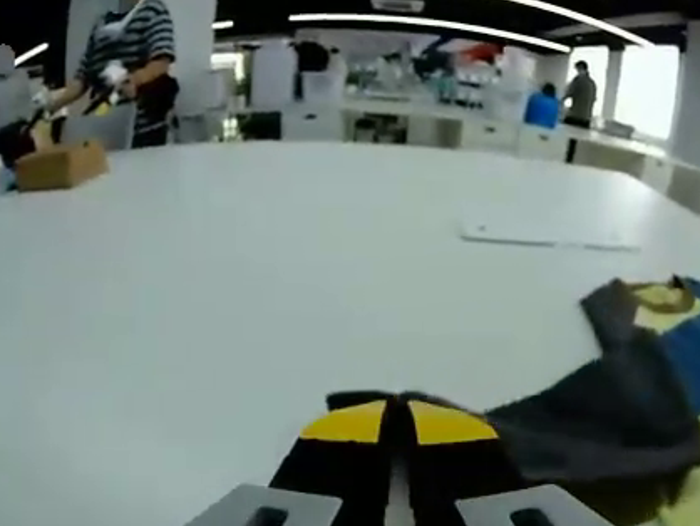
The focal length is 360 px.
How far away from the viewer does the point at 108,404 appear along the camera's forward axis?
0.198 m

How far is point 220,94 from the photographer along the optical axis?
2192 millimetres

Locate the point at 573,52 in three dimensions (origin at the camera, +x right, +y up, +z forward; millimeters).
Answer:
(3792, 3719, 4501)

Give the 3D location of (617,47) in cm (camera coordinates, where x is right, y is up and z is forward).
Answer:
(413.8, 348.2, 367.8)

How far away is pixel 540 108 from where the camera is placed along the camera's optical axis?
6.767ft

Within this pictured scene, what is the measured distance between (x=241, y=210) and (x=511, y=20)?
6402mm

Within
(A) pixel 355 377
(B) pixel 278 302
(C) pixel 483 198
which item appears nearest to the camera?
(A) pixel 355 377

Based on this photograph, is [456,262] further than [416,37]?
No

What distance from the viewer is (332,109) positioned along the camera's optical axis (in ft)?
7.047

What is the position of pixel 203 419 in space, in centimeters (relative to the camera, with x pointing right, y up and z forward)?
(-9.7, -10.0, 20.0)

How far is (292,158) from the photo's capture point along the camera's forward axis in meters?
0.802

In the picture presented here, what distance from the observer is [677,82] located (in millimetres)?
2616

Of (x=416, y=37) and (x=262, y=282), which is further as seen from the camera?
(x=416, y=37)

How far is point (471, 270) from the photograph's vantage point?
35.3cm

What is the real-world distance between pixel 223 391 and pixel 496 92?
2.484m

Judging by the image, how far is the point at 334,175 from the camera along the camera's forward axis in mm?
675

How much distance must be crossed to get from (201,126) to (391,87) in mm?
3720

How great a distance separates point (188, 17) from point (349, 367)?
10.557 ft

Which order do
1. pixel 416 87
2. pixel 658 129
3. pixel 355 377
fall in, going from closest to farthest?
pixel 355 377 < pixel 658 129 < pixel 416 87

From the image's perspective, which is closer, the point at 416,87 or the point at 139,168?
the point at 139,168

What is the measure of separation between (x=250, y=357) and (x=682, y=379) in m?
0.346

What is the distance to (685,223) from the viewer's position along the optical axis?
0.513 meters

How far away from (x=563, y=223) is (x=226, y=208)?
51.7 cm
